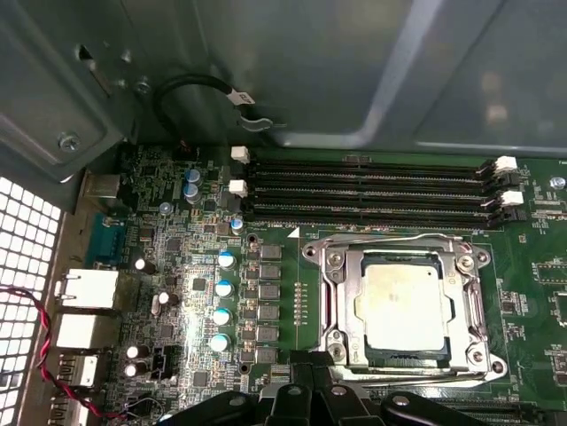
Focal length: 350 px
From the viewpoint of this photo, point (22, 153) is 12.8 centimeters away.
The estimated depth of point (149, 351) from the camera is 17.3 centimeters.
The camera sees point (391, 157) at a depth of 20.8 centimeters.
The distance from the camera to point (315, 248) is 19.1 centimeters.
